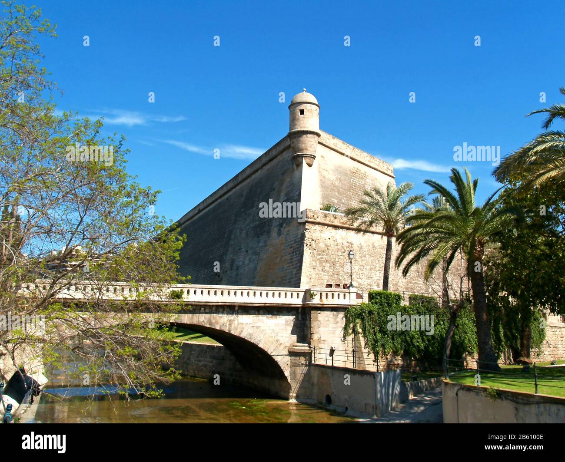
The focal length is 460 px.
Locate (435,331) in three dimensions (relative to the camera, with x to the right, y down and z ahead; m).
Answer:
(7.97, 5.27, 23.83)

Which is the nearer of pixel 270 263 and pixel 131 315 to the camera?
pixel 131 315

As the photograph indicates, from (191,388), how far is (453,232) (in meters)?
16.1

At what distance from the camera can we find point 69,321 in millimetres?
9695

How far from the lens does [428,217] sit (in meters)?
16.8

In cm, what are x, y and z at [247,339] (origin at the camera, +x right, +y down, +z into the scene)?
(-149, 464, 1948)

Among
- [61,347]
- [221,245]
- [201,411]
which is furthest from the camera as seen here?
[221,245]

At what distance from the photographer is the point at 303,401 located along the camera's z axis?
19469mm

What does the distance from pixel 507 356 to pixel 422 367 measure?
269 inches

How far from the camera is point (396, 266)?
1955cm

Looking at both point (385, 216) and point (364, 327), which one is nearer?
point (364, 327)

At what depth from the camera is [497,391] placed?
36.4 ft

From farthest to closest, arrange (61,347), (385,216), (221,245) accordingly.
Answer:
(221,245) > (385,216) > (61,347)

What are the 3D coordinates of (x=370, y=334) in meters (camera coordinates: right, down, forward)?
(4.06, 4.76, 21.08)

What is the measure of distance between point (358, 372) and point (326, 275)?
8.91 m

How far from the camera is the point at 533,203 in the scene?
1650cm

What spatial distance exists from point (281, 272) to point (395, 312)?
7.07 meters

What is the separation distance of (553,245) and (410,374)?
870 centimetres

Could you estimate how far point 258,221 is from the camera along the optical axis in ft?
103

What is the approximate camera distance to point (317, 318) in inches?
802

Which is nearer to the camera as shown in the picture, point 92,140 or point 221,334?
point 92,140

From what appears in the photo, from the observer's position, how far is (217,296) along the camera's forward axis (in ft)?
61.6
